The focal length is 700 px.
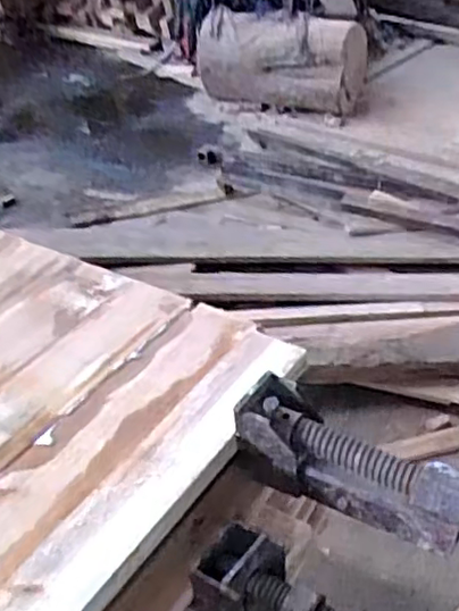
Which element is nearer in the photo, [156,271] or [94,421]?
[94,421]

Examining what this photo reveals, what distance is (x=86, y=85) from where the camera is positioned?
102.75 inches

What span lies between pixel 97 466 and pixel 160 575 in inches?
3.17

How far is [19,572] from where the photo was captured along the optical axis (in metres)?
0.390

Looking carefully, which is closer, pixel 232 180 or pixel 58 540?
pixel 58 540

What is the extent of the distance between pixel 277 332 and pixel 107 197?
2.637 feet

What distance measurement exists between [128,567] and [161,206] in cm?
162.5

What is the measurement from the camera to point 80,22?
9.202ft

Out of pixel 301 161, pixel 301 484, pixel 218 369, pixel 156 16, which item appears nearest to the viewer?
pixel 301 484

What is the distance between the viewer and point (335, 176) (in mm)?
2000

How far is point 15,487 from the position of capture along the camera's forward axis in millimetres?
442

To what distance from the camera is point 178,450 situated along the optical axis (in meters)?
0.459

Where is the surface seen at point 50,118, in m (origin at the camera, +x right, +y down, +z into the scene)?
(-0.529, -0.543, 2.468)

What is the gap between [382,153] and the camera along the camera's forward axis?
2.080 m

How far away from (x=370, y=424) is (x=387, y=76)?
5.405 ft

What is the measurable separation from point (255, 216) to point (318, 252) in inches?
9.36

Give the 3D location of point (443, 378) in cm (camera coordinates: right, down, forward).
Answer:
(41.0, 13.7, 131.5)

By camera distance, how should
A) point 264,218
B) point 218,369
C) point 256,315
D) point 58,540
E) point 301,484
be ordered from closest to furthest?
1. point 58,540
2. point 301,484
3. point 218,369
4. point 256,315
5. point 264,218

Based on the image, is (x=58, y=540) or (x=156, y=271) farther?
(x=156, y=271)

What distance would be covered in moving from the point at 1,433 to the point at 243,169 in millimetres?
1640

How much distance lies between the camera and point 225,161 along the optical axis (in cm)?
210.7

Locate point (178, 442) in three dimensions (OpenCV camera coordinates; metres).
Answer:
(-0.033, 0.090, 0.465)

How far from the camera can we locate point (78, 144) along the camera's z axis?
2.291 m
